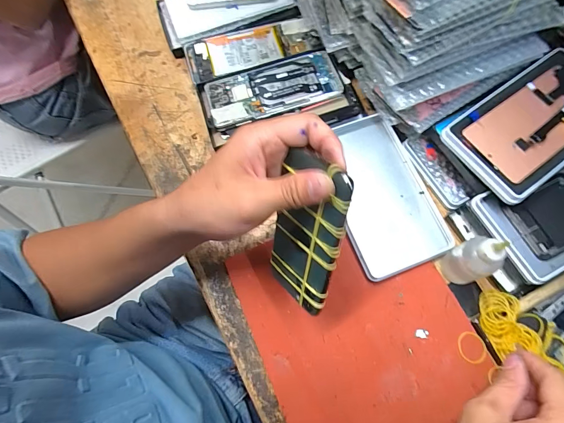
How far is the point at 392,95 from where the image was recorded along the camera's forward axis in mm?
347

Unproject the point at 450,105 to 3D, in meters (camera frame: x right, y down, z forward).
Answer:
(0.190, -0.119, 0.353)

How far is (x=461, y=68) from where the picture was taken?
1.120ft

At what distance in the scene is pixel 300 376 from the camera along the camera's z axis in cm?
31.4

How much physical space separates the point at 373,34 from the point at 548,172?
225 mm

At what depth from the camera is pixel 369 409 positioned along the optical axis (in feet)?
0.973

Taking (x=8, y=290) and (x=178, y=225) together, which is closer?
(x=178, y=225)

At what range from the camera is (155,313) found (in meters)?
0.474

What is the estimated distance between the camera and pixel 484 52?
329 millimetres

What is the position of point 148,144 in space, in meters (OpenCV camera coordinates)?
(-0.164, -0.083, 0.430)

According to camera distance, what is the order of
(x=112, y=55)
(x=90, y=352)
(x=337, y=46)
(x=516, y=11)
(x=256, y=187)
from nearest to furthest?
(x=256, y=187) → (x=516, y=11) → (x=90, y=352) → (x=337, y=46) → (x=112, y=55)

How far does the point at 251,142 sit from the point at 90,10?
44.9cm

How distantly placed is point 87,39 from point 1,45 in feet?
0.710

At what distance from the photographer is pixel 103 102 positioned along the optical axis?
71.6cm

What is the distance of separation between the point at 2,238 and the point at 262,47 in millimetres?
359

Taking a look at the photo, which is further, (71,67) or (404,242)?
(71,67)

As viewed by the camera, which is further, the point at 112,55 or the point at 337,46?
the point at 112,55

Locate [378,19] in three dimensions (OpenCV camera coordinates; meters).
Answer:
(0.098, -0.191, 0.322)

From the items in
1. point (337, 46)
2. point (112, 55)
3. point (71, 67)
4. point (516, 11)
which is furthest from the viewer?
point (71, 67)

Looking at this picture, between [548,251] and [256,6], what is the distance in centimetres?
46.7

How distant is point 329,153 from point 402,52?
5.97 inches

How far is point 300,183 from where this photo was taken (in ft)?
0.738

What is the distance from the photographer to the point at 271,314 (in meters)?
0.339
